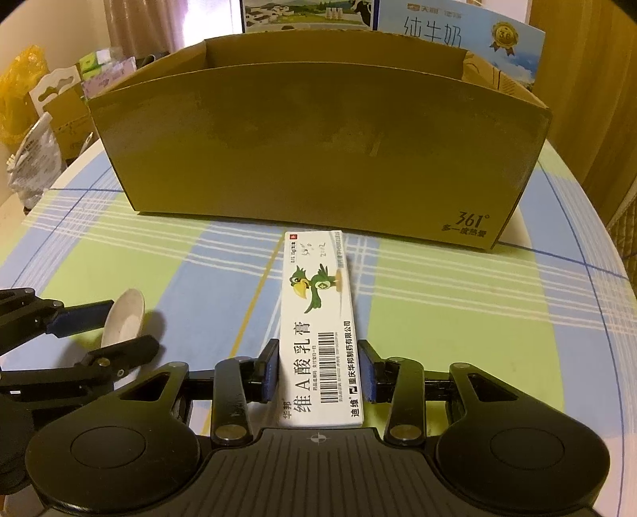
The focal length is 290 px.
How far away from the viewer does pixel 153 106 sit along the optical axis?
159 millimetres

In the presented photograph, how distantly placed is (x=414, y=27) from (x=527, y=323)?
43.5 cm

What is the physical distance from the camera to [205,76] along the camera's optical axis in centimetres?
14.0

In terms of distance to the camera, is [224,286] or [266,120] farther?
[224,286]

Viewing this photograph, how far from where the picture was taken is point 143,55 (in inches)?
45.07

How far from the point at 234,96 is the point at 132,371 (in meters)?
0.179

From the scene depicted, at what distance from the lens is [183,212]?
0.799 feet

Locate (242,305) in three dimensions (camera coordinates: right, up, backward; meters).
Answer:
(-0.050, -0.020, -0.193)

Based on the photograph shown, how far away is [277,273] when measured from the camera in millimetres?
210

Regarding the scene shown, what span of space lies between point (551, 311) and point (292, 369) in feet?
0.673

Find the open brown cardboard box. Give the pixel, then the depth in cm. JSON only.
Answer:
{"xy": [319, 146], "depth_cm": 17.4}

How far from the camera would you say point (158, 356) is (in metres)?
0.166

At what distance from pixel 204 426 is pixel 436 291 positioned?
0.561 ft

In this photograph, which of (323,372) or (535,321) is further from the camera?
(535,321)

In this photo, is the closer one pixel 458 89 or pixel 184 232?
pixel 458 89

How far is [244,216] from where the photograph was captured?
236 mm

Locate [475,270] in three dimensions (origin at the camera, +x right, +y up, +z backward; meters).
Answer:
(0.122, 0.004, -0.209)

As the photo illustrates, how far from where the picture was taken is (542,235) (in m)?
0.232
